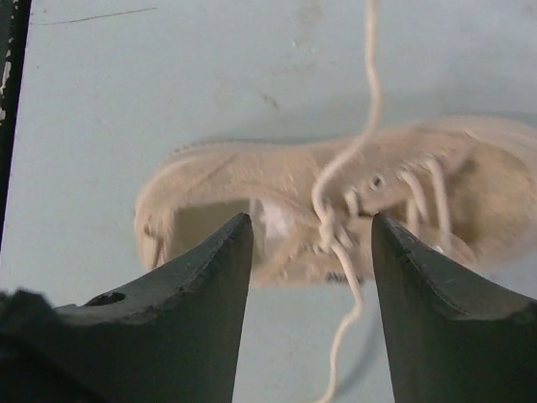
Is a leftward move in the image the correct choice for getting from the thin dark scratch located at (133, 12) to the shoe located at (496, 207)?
no
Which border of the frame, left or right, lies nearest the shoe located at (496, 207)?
right
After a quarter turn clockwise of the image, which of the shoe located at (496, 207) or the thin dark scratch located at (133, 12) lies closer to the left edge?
the shoe
